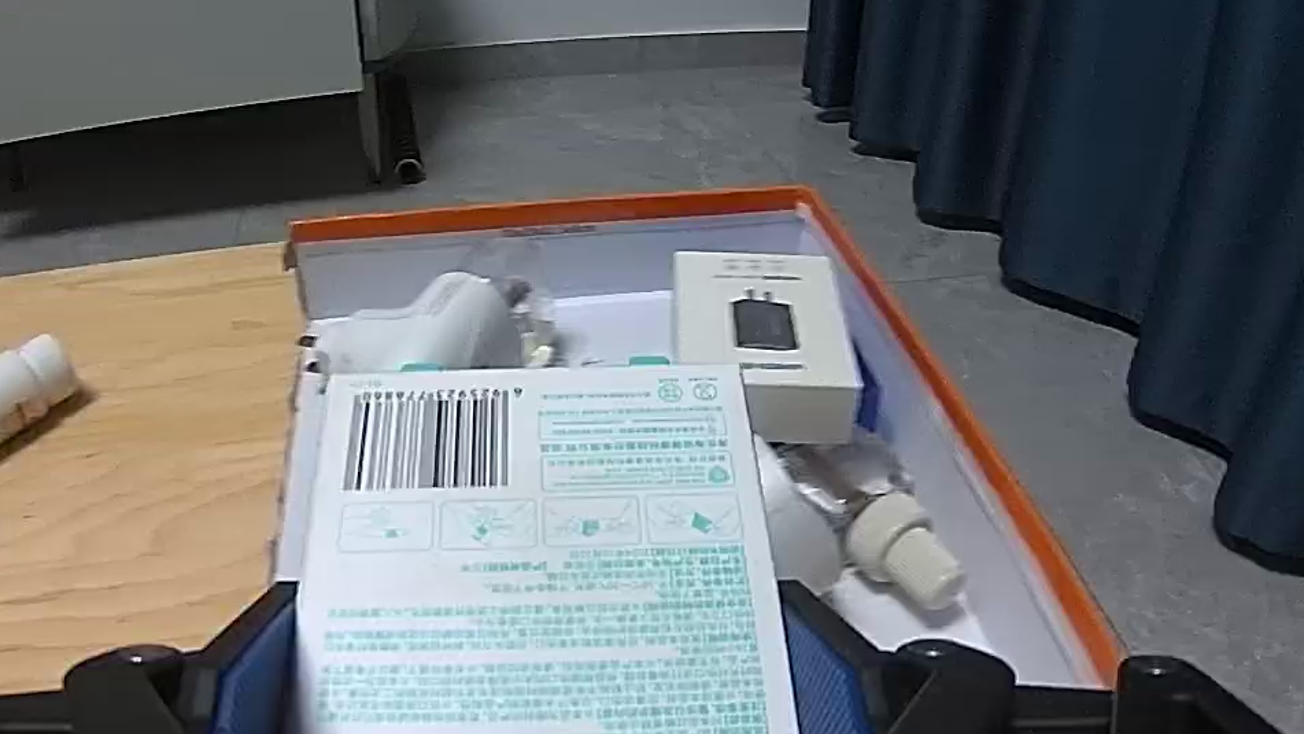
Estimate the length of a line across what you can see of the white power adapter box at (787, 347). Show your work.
Actual size ≈ 5.5 cm
Edges: (676, 347), (850, 347)
Apparent size = 850 − 676 = 174 px
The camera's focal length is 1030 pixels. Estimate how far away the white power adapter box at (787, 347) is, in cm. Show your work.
Distance from the camera = focal length × actual size / apparent size = 1030 × 5.5 / 174 = 32.6 cm
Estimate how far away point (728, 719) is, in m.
0.111
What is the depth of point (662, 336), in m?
0.415
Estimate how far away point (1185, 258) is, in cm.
85.2
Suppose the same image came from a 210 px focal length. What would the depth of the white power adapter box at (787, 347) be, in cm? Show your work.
Distance from the camera = focal length × actual size / apparent size = 210 × 5.5 / 174 = 6.6 cm
